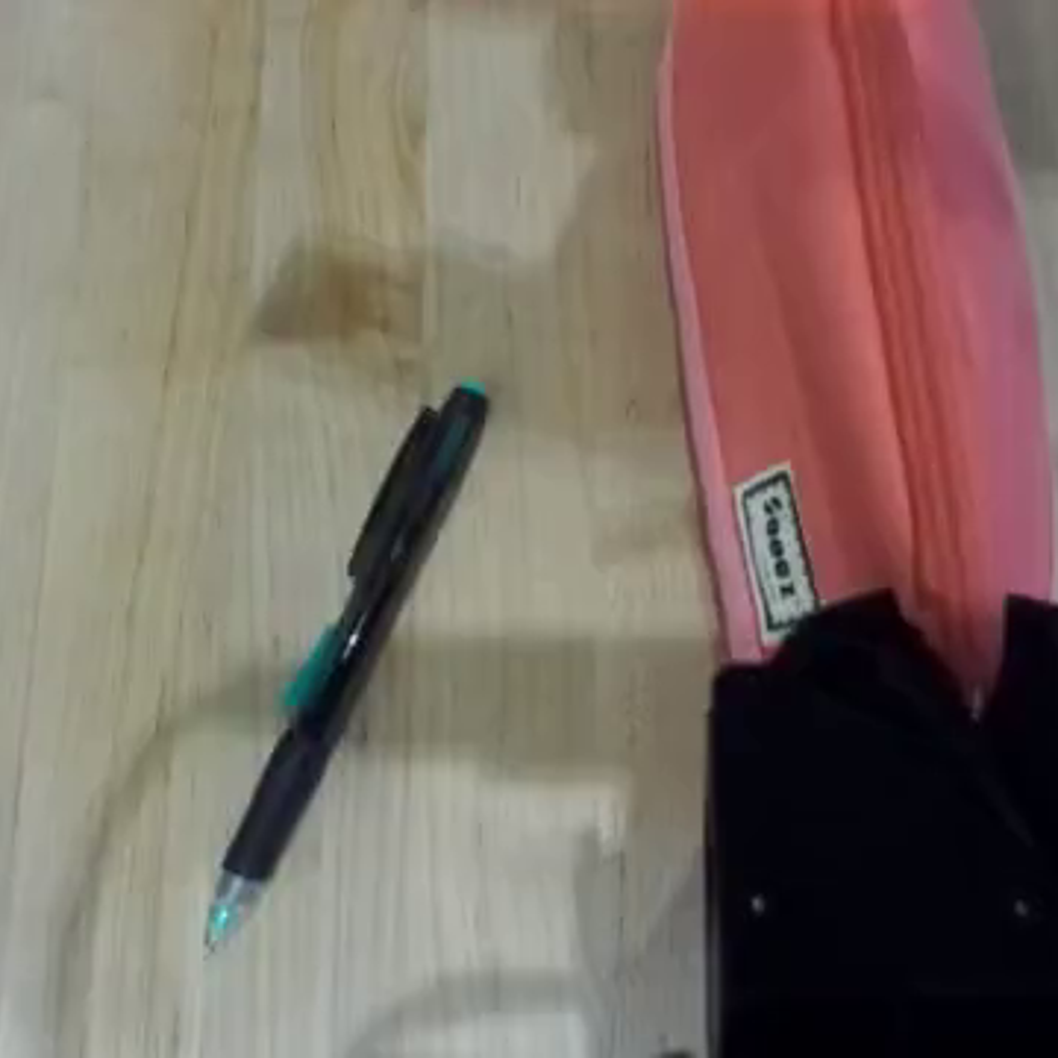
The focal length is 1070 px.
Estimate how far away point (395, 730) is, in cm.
26.2
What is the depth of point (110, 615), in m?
0.264
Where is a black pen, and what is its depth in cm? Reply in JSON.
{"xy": [345, 653], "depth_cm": 26.0}
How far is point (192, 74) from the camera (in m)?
0.296
